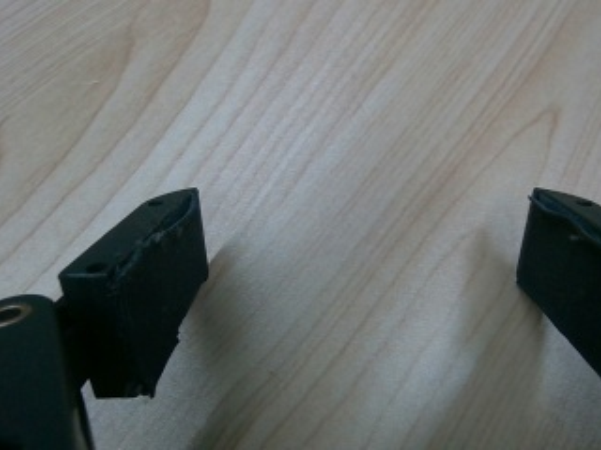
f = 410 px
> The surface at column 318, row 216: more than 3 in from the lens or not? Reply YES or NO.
YES
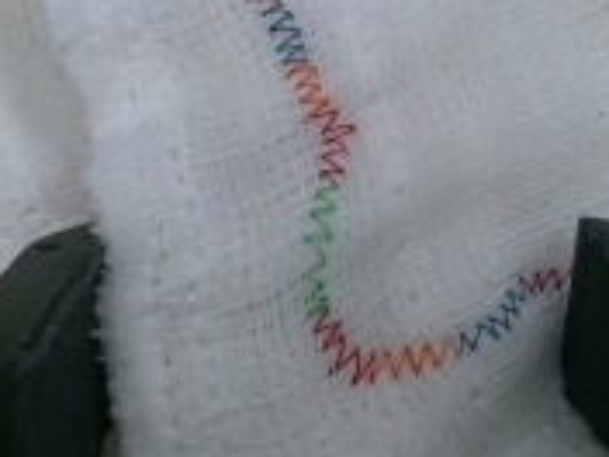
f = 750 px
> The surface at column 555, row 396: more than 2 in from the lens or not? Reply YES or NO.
YES
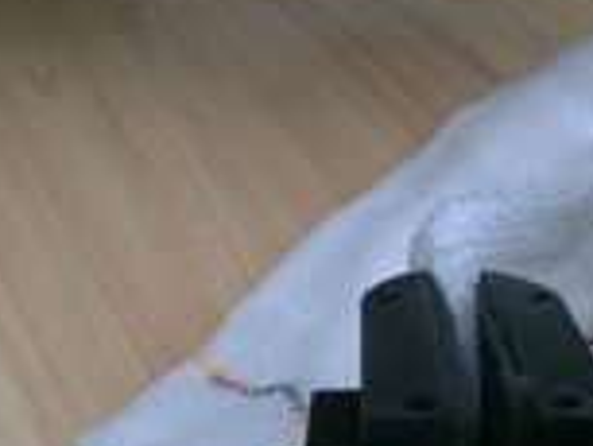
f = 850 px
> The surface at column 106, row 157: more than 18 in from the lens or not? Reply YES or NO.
NO
